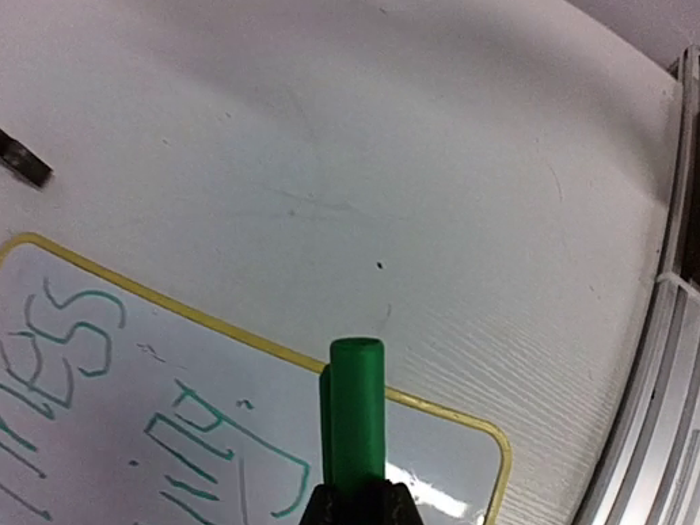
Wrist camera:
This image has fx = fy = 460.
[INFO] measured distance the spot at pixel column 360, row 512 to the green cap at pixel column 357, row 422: 2 cm
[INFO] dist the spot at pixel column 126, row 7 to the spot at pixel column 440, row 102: 25 cm
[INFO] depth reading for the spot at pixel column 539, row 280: 25 cm
